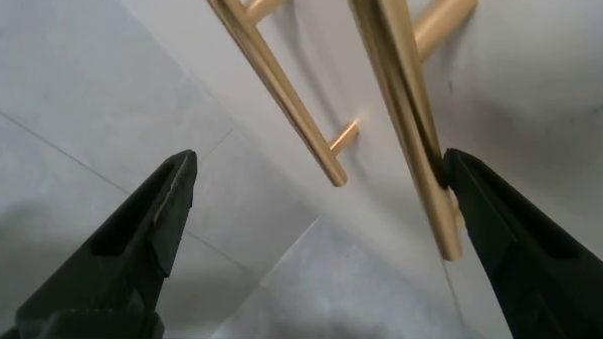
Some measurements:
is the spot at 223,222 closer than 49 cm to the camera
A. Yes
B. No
B. No

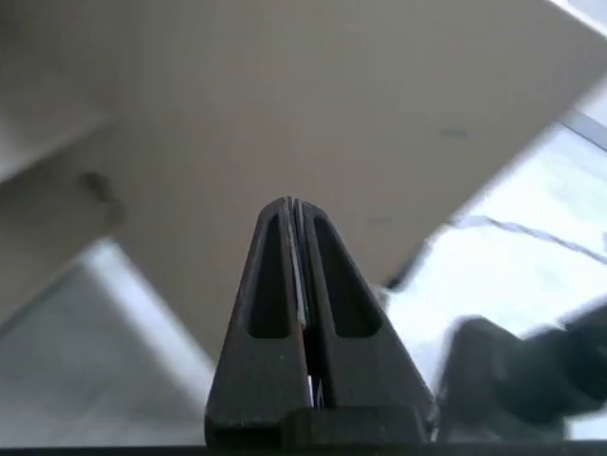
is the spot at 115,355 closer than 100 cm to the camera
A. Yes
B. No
A. Yes

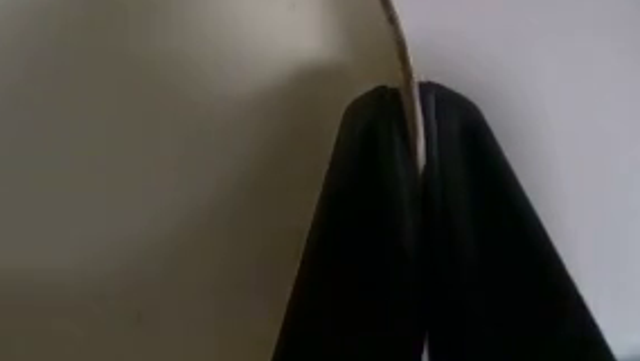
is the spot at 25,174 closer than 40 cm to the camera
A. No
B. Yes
B. Yes

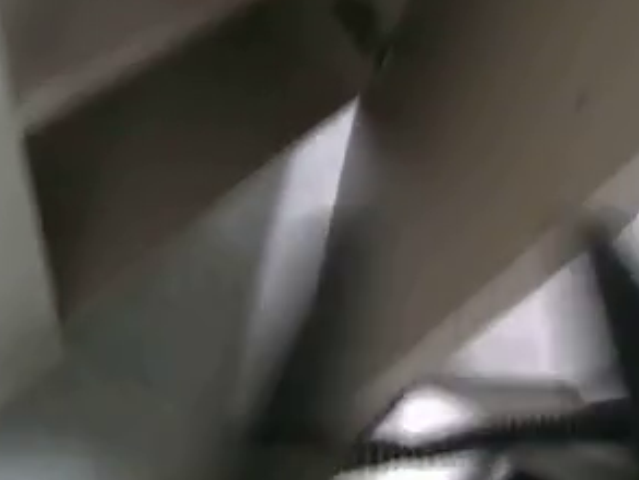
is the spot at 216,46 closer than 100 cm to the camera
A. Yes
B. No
A. Yes

